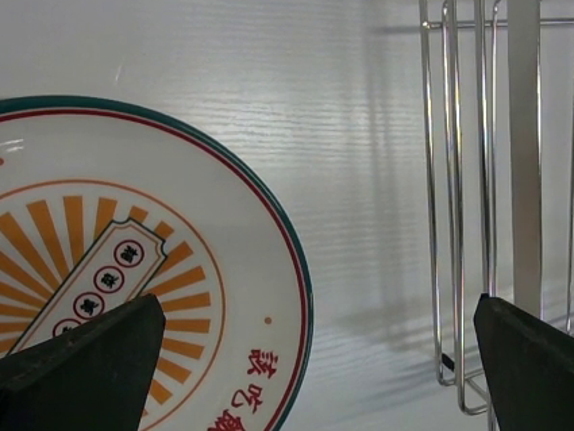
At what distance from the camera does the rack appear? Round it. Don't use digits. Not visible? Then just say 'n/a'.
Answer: eighteen centimetres
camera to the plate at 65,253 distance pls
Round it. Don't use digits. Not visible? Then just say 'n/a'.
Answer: twenty-three centimetres
